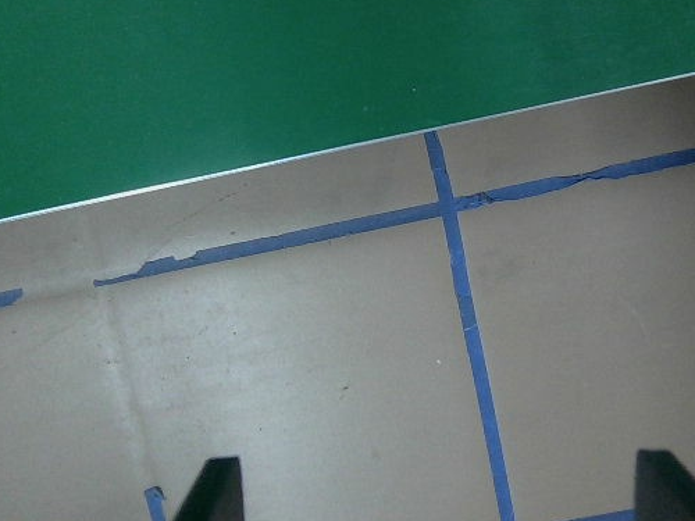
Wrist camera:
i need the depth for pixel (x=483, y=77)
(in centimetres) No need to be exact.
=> 35
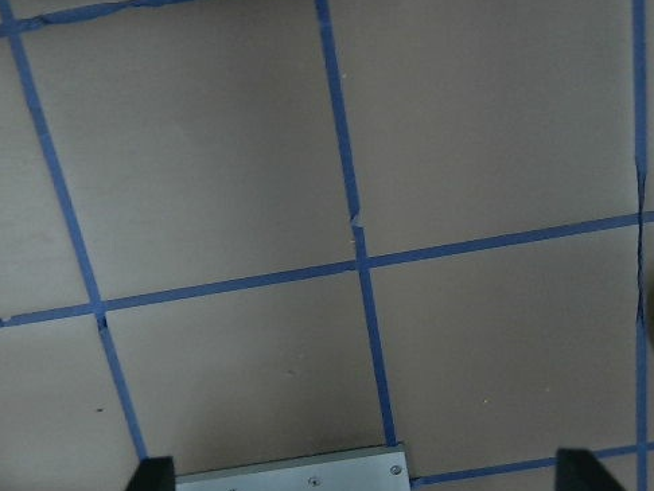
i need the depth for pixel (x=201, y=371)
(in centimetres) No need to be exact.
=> 54
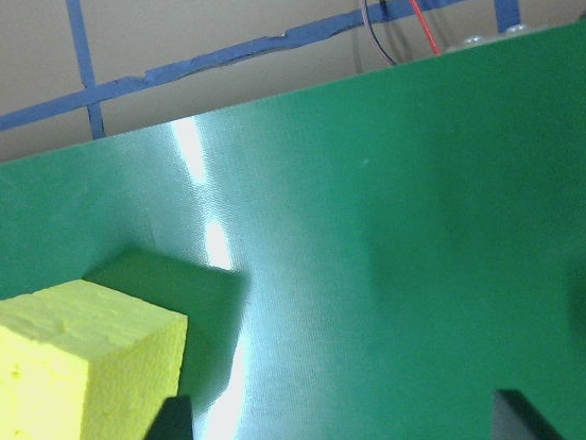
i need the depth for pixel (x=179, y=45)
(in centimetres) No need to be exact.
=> 28
